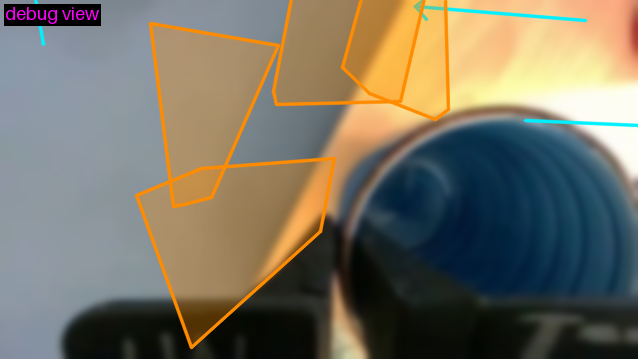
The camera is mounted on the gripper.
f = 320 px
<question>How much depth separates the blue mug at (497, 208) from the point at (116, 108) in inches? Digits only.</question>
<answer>3</answer>
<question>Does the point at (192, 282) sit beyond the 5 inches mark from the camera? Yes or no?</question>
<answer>yes</answer>
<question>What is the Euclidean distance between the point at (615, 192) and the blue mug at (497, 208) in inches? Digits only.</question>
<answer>2</answer>
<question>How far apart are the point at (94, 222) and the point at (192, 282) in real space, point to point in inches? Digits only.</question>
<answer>3</answer>
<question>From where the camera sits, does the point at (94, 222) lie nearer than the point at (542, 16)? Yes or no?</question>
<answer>no</answer>
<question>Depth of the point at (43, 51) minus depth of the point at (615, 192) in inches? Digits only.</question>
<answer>4</answer>
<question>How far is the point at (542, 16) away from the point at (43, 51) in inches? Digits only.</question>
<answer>12</answer>
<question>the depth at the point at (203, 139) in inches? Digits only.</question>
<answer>9</answer>
